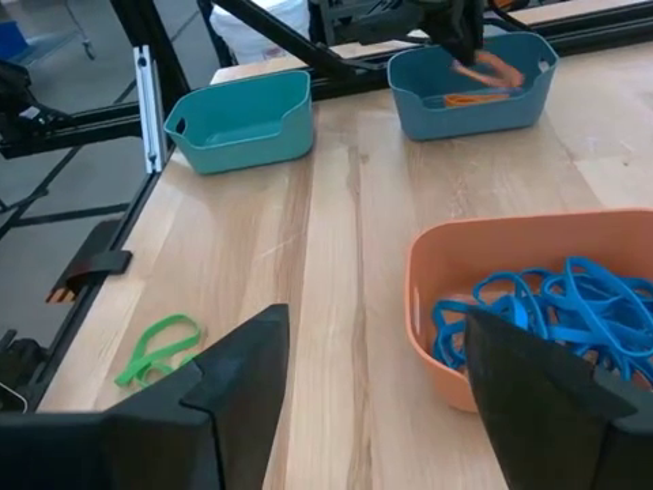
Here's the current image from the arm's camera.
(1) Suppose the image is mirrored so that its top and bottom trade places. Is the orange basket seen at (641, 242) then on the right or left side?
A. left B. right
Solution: B
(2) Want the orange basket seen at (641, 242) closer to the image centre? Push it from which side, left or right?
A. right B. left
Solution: A
